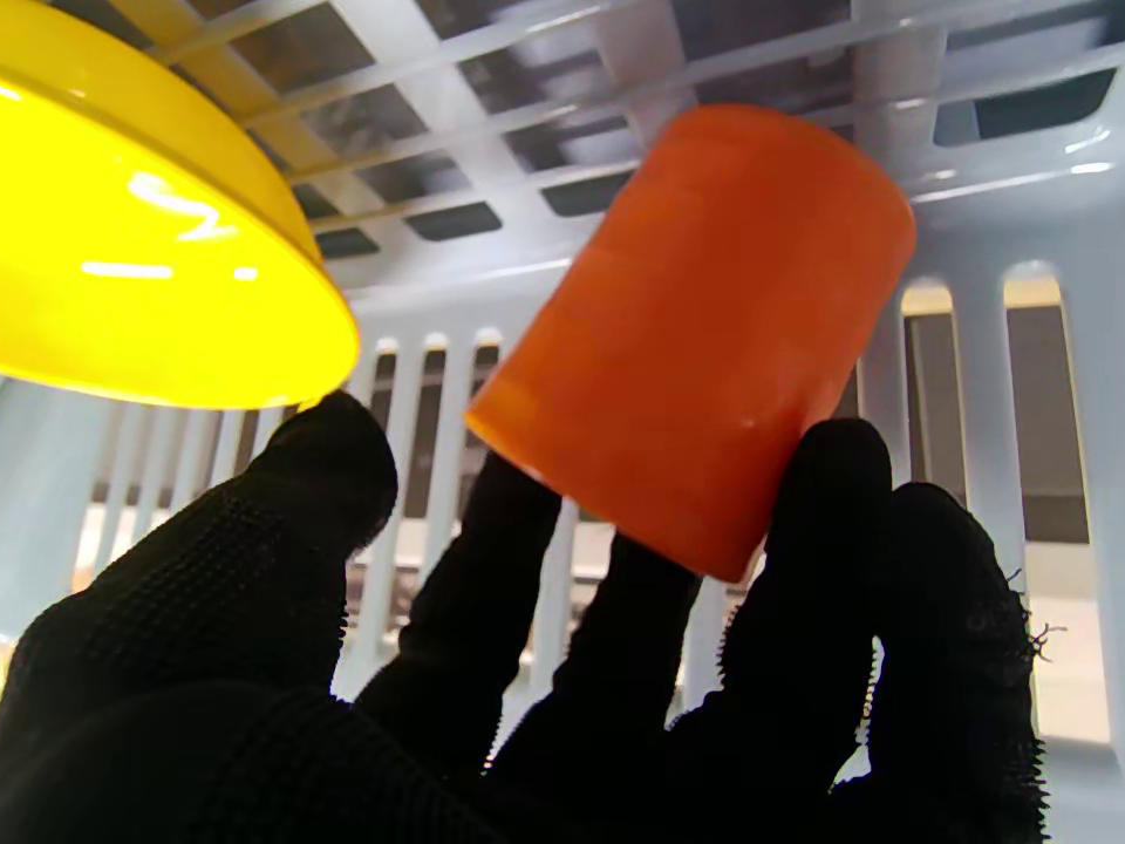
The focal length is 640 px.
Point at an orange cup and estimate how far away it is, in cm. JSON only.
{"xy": [700, 331], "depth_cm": 10.6}
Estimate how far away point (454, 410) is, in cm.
20.6
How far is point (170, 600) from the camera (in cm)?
6.5
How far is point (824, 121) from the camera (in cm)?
13.6
